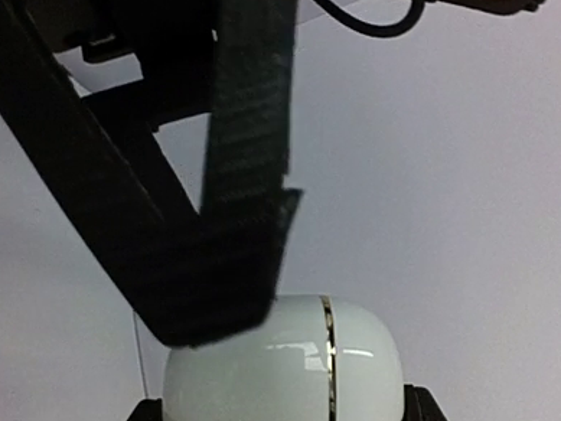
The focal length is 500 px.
In this picture, how far from the camera is the point at (358, 361)? Answer: Approximately 0.08 m
please estimate depth for the point at (240, 413) Answer: Approximately 0.08 m
Can you measure the point at (240, 413) to the point at (413, 212)? Answer: Approximately 0.53 m
Using depth, how far is the point at (232, 56) from the point at (238, 273)? Answer: Approximately 0.03 m
is the point at (238, 273) further away than 0.1 m from cam Answer: No
Quick one: depth of the point at (381, 303)? Answer: Approximately 0.56 m
How far does the camera sit from the point at (413, 212)? Answer: Approximately 0.58 m
